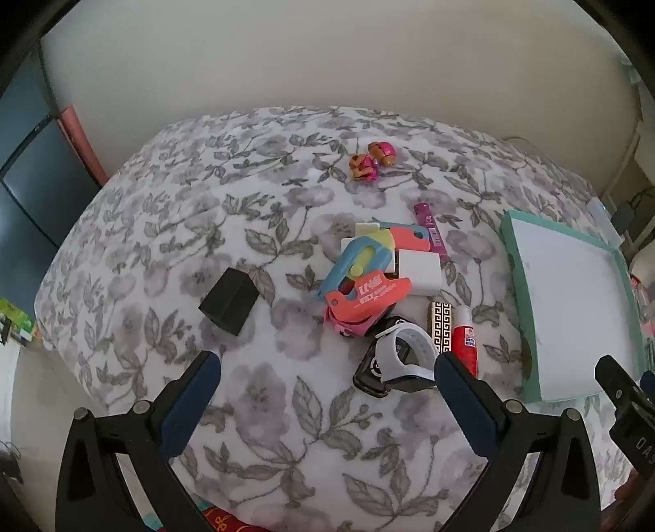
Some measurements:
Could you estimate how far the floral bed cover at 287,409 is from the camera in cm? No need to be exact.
about 20 centimeters
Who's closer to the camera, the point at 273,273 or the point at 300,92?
the point at 273,273
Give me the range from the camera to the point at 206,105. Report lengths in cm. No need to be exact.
about 56 centimeters
